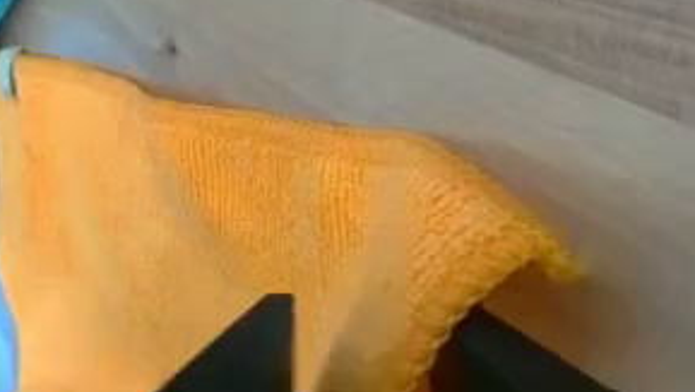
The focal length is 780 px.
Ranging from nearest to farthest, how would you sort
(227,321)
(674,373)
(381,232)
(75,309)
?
(674,373) < (381,232) < (227,321) < (75,309)

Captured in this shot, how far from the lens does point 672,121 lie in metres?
0.077

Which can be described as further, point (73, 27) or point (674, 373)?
point (73, 27)

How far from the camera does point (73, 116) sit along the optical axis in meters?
0.197

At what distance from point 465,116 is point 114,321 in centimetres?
13.5

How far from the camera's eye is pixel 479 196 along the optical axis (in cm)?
9.4

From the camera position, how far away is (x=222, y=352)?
0.081 metres

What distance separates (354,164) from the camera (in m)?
0.116

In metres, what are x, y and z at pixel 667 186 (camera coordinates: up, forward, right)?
(0.001, 0.079, 0.032)

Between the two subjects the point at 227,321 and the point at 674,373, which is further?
the point at 227,321

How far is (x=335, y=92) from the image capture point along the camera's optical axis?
117mm

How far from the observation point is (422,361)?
0.100 metres

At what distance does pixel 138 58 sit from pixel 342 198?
0.236 ft

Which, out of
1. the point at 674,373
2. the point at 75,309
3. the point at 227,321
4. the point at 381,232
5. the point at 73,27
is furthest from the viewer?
the point at 75,309

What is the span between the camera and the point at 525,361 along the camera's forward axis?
8.2cm

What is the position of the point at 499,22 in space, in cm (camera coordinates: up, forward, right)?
(2.0, 9.1, 1.7)

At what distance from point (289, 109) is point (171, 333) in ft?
0.250

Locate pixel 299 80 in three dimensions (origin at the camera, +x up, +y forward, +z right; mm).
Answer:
(18, 123, -8)

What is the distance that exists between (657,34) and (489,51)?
21 mm

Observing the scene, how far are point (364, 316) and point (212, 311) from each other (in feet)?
0.201

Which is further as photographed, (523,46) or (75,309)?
(75,309)

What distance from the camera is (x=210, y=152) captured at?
149 mm

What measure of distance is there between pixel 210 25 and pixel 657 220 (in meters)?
0.090
